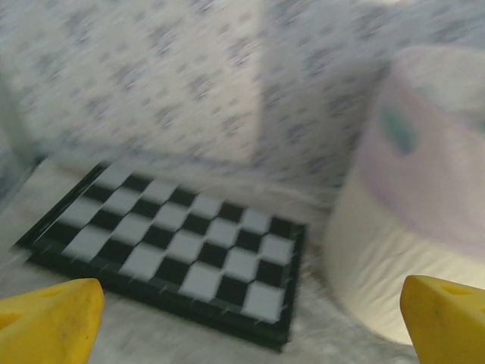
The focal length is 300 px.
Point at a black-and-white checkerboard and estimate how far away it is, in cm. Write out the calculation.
Location: (174, 250)
Endpoints: (64, 202), (294, 286)
Size in pixels = √((294 − 64)² + (286 − 202)²) = 245 px
True size ≈ 34.2 cm
Depth = focal length × true size ÷ size in pixels = 300 × 34.2 ÷ 245 = 41.9 cm
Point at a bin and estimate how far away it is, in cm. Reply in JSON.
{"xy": [409, 227], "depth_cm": 27.6}
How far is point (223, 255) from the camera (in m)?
0.399
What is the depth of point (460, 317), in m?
0.068
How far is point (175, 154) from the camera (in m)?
0.566
